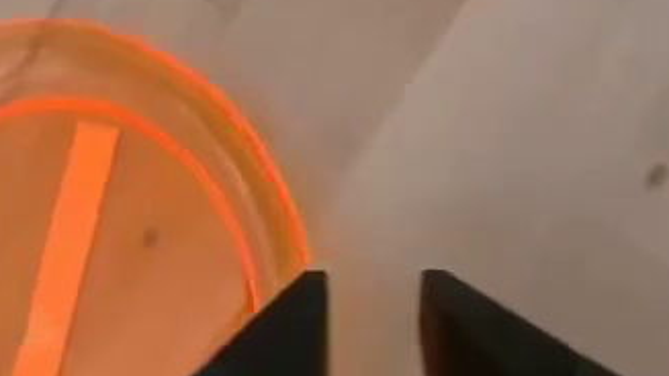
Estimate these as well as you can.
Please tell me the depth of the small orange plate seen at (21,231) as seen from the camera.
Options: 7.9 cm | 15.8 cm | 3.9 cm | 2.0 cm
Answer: 15.8 cm
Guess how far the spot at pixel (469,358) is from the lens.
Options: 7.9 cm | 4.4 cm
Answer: 7.9 cm
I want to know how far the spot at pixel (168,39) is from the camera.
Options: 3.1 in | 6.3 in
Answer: 6.3 in
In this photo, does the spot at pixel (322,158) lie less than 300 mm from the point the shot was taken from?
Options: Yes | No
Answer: Yes
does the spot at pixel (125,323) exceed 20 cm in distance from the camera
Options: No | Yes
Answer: No
